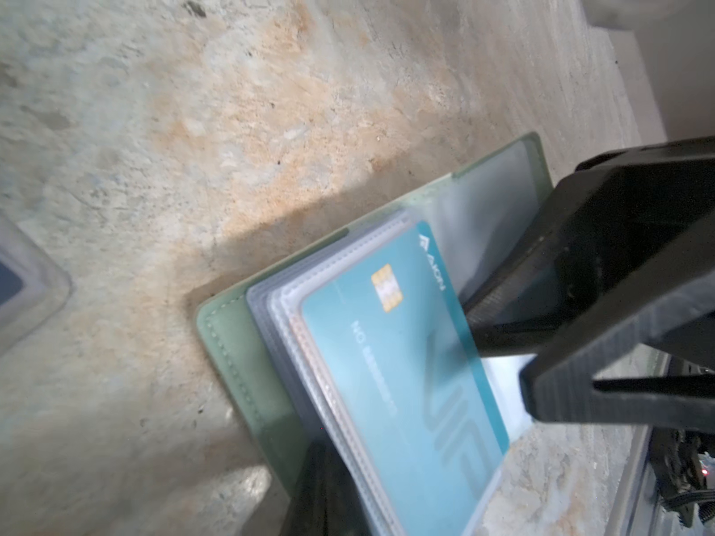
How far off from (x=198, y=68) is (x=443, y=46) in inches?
6.21

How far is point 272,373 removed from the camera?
0.08m

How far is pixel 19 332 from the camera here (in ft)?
0.19

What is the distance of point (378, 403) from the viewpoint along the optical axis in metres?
0.08

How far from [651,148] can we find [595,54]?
0.40m

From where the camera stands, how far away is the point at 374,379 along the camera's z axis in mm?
82

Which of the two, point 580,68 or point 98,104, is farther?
point 580,68

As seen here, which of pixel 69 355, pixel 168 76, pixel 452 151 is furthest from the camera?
pixel 452 151

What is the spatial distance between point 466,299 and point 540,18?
0.33 metres

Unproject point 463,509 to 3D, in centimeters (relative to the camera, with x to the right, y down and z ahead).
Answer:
(3.4, 7.3, 9.7)

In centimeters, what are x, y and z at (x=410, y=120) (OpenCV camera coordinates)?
(2.6, -7.0, 16.3)

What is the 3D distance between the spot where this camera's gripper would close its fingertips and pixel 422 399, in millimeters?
36

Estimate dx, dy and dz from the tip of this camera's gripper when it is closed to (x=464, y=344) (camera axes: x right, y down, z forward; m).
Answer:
(0.048, -0.031, 0.017)

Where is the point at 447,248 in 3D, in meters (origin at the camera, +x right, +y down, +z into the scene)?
(0.031, -0.006, 0.111)

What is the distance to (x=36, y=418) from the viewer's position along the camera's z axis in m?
0.06

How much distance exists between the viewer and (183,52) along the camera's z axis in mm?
95

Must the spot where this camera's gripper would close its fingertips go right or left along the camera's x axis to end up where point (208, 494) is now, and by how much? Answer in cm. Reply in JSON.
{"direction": "left", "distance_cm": 2.9}

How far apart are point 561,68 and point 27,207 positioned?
41.3cm

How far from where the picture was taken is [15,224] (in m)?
0.06

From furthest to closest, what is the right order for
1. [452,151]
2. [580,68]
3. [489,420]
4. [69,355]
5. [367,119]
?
[580,68] > [452,151] > [367,119] > [489,420] > [69,355]

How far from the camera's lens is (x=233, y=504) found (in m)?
0.08

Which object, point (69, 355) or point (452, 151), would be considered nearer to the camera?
point (69, 355)

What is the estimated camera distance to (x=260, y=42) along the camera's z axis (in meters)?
0.11

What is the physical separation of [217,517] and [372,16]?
205mm

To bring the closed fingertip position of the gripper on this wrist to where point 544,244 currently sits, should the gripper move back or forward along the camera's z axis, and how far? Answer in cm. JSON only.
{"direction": "forward", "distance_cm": 2.4}

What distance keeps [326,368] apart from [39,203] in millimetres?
80

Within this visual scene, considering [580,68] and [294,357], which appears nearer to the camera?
[294,357]
